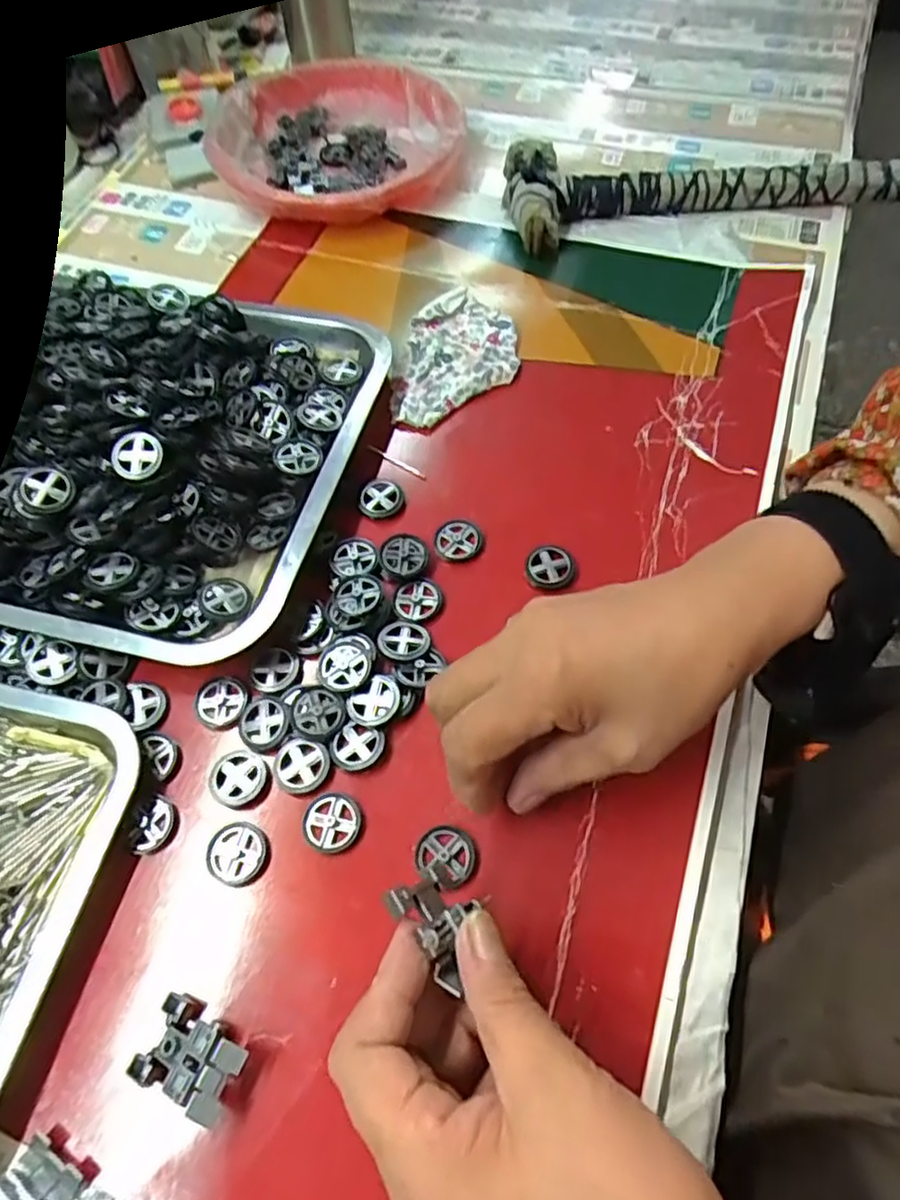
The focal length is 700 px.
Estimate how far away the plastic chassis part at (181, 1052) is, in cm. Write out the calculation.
Edge pixels: (191, 995), (140, 1086)
Physical size ~ 4.1 cm
Size in pixels = sqrt((191 - 140)**2 + (1086 - 995)**2) = 104 px
Distance from the camera = focal length * physical size / size in pixels = 700 * 4.1 / 104 = 27.6 cm
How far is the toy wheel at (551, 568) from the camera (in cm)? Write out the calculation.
Edge pixels: (524, 568), (577, 568)
Physical size ~ 2.9 cm
Size in pixels = 577 - 524 = 53 px
Distance from the camera = focal length * physical size / size in pixels = 700 * 2.9 / 53 = 38.3 cm
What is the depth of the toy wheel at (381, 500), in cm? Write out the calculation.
Edge pixels: (358, 500), (405, 500)
Physical size ~ 2.8 cm
Size in pixels = 405 - 358 = 47 px
Distance from the camera = focal length * physical size / size in pixels = 700 * 2.8 / 47 = 41.7 cm
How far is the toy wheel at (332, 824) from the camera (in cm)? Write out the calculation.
Edge pixels: (332, 793), (332, 855)
Physical size ~ 2.9 cm
Size in pixels = 855 - 793 = 62 px
Distance from the camera = focal length * physical size / size in pixels = 700 * 2.9 / 62 = 32.7 cm
